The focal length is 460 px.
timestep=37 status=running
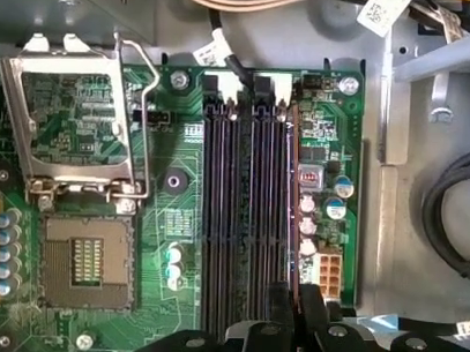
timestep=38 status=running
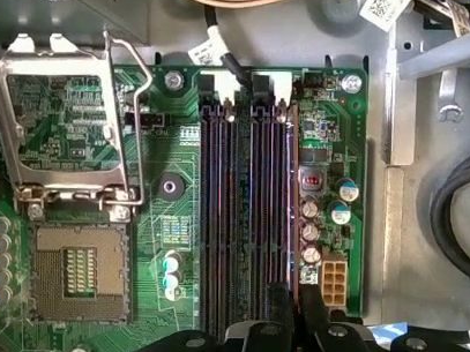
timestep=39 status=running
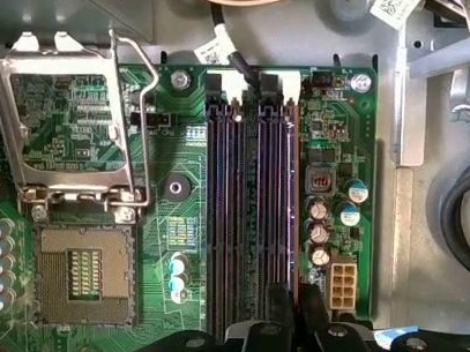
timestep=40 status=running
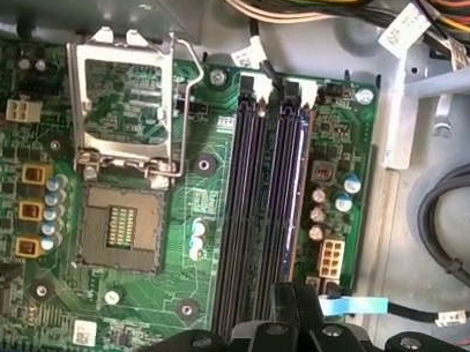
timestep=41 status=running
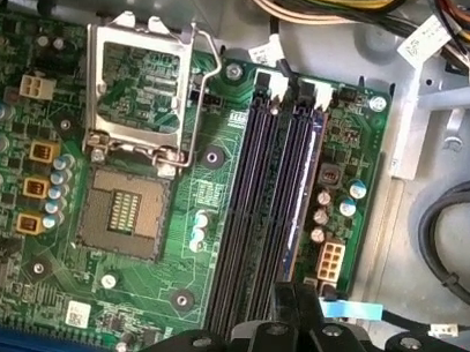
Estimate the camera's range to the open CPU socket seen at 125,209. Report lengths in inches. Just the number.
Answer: 9.1
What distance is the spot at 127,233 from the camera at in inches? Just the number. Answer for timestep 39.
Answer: 7.4
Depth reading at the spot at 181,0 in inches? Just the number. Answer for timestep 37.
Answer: 7.8
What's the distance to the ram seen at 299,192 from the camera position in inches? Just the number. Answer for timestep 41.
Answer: 7.9
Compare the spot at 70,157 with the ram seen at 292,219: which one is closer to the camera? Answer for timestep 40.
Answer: ram seen at 292,219
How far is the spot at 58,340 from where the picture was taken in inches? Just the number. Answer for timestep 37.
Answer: 8.3
